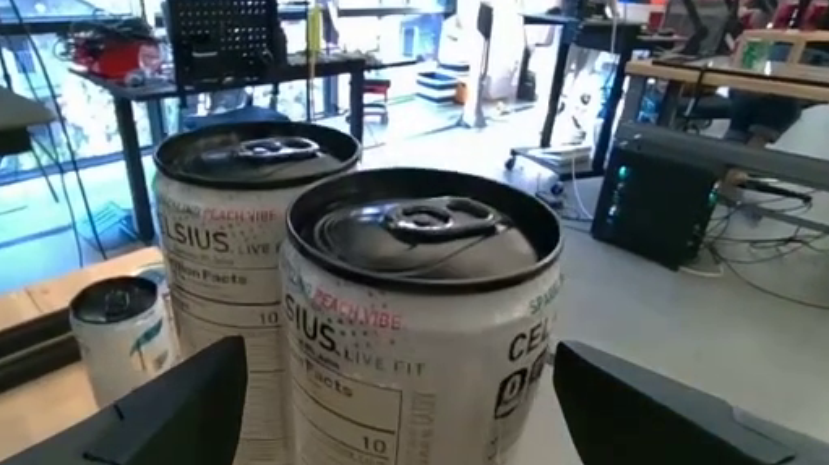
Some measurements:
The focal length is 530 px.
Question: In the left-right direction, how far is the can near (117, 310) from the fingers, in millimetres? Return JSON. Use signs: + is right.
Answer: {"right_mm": -168}

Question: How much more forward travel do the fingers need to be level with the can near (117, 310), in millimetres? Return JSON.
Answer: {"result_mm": 207}

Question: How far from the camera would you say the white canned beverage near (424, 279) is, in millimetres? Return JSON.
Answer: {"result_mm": 93}

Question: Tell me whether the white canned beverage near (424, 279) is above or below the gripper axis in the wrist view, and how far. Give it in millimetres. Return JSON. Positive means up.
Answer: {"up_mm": 21}

